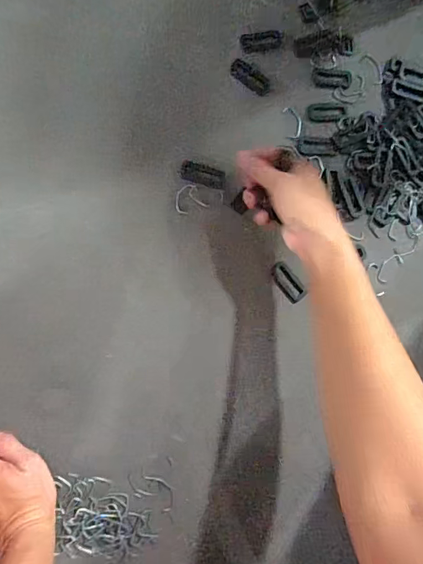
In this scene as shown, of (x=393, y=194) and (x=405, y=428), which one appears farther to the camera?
(x=393, y=194)

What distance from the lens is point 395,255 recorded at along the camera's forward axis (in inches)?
19.44

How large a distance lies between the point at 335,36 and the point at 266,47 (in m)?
0.09

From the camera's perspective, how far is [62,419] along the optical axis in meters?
0.43

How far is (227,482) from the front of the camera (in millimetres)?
442

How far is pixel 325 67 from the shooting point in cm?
50.6

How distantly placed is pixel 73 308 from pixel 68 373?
0.07 meters

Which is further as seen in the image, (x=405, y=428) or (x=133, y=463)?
(x=133, y=463)

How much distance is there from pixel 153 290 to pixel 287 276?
149 millimetres

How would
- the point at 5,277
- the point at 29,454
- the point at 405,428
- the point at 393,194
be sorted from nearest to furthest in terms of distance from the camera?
the point at 405,428
the point at 29,454
the point at 5,277
the point at 393,194

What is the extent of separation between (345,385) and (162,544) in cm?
26.7

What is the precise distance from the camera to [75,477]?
0.42m

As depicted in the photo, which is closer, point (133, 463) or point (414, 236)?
point (133, 463)

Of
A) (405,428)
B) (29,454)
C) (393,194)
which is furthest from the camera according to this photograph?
(393,194)

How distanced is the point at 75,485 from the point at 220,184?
346 mm

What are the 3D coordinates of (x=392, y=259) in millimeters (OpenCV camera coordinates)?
(213, -27, 494)

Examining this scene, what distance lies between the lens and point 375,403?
0.30 metres

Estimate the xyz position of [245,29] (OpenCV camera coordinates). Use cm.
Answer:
(4.1, -30.3, 50.4)

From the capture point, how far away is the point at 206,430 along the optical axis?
44.3 cm

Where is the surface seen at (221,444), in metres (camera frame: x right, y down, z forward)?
(0.010, 0.171, 0.442)

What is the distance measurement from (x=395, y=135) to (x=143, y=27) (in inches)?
12.58

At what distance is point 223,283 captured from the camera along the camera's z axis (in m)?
0.47

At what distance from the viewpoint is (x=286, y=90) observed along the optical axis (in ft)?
1.65
